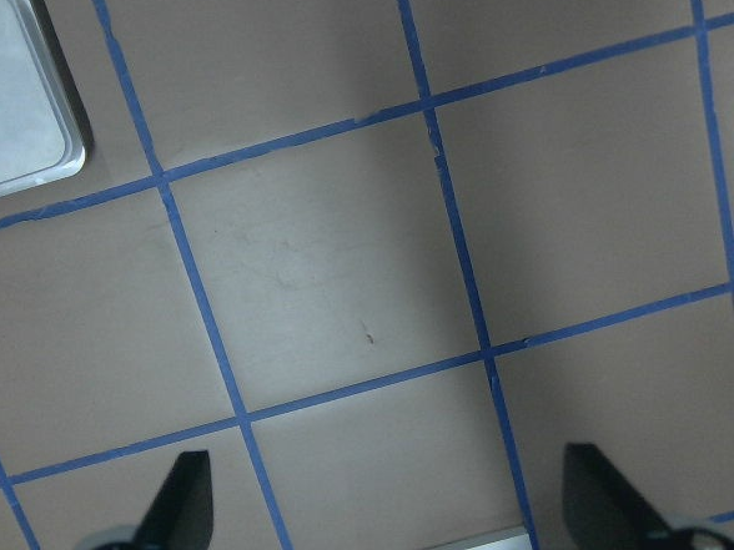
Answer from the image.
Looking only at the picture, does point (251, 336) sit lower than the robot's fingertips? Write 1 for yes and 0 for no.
0.

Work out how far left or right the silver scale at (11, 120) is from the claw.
Roughly 27.5 cm to the left.

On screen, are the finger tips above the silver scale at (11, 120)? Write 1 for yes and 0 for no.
0.

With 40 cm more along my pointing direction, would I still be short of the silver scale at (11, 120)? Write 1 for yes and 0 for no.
0

